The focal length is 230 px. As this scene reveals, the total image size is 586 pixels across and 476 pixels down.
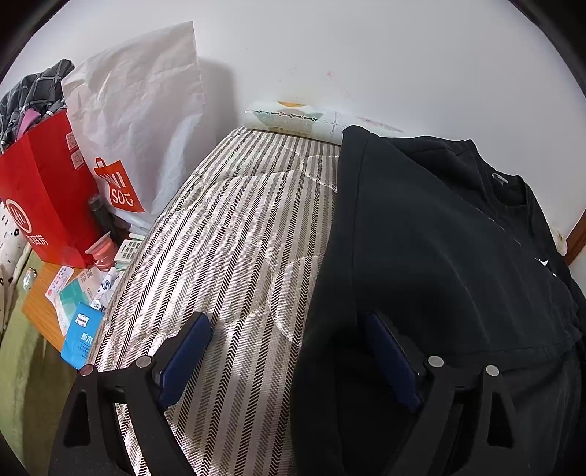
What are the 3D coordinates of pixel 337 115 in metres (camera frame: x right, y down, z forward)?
(0.059, -0.177, 0.260)

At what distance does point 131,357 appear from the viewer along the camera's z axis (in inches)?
3.61

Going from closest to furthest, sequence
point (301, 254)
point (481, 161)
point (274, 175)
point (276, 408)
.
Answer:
point (276, 408), point (301, 254), point (274, 175), point (481, 161)

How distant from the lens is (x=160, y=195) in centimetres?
27.0

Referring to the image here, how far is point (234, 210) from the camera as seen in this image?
0.561 ft

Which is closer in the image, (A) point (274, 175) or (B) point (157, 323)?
(B) point (157, 323)

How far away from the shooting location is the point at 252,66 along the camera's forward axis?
243mm

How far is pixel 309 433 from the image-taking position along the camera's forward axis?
0.08 metres

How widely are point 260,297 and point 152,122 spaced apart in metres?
0.25

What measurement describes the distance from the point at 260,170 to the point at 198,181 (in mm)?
60

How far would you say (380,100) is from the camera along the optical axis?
256 mm

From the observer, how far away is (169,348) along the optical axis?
7.8 centimetres

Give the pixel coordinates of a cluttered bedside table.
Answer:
[41,310]

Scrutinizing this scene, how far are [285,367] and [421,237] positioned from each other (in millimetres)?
127

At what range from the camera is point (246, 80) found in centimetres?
25.8

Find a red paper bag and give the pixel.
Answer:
[48,197]

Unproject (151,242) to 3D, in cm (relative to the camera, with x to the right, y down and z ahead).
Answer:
(-10.1, -0.5, 14.2)

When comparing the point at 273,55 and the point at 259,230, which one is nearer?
the point at 259,230

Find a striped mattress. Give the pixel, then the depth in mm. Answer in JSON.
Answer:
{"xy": [234, 256], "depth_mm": 144}

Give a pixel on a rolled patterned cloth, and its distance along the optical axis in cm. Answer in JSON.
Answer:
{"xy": [300, 119], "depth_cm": 25.6}

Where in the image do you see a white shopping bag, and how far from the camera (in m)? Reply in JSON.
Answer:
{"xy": [139, 121], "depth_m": 0.196}

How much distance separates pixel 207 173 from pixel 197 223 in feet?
0.22

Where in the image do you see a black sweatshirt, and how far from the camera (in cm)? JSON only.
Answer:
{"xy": [432, 249], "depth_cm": 14.3}
